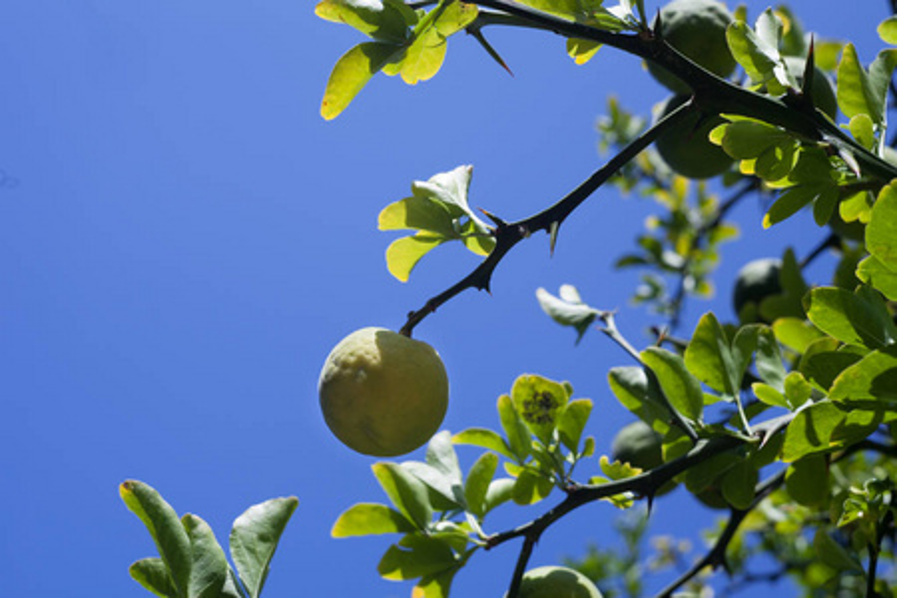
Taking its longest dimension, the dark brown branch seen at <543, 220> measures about 5 inches.
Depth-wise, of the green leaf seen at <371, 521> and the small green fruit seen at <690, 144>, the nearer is the green leaf.
